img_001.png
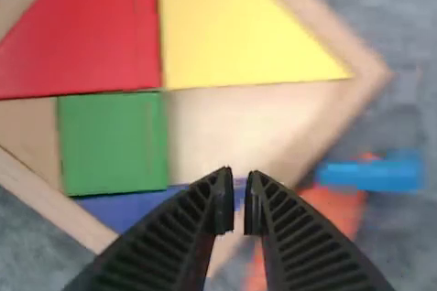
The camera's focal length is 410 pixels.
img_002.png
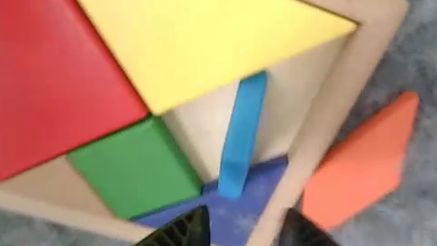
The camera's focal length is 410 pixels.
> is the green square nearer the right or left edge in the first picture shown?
Left.
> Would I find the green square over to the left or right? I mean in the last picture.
Left.
